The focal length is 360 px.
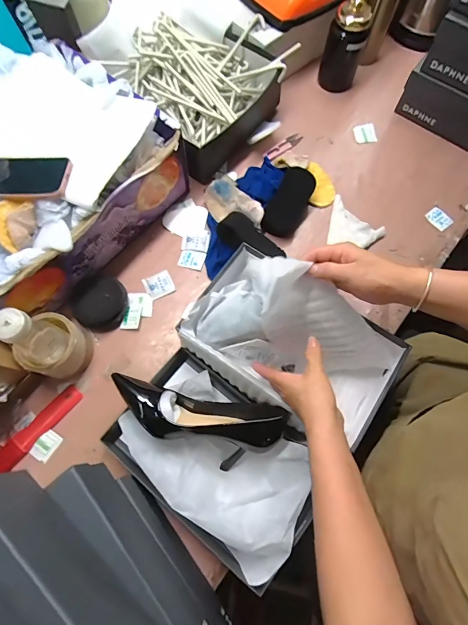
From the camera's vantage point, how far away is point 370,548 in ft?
1.031

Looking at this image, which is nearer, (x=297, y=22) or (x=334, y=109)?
(x=297, y=22)

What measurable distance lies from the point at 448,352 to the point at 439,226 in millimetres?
267

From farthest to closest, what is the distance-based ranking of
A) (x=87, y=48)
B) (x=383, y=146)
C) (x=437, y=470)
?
1. (x=383, y=146)
2. (x=87, y=48)
3. (x=437, y=470)

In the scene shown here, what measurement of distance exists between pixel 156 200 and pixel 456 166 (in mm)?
613

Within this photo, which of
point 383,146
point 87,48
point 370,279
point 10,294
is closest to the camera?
point 370,279

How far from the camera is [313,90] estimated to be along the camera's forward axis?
76.9 centimetres

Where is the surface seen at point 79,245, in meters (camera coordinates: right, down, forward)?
(-0.238, -0.104, 0.546)

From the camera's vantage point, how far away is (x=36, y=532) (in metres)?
0.296

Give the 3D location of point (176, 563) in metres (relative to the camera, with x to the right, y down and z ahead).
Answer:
(-0.070, 0.305, 0.432)

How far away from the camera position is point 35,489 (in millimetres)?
348

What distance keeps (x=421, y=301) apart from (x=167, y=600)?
1.370 feet

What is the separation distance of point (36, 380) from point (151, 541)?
0.308m

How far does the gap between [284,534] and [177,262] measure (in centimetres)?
45.9

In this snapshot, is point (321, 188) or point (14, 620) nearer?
point (14, 620)

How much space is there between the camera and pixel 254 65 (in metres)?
0.710

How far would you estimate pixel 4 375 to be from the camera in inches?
21.34

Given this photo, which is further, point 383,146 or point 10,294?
point 383,146

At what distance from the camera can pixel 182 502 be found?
48.0cm

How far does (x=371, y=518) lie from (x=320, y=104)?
78.7 cm

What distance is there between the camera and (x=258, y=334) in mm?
532

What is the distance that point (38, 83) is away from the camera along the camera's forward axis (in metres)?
0.565

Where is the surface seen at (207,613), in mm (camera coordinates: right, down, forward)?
(-31, 347, 410)
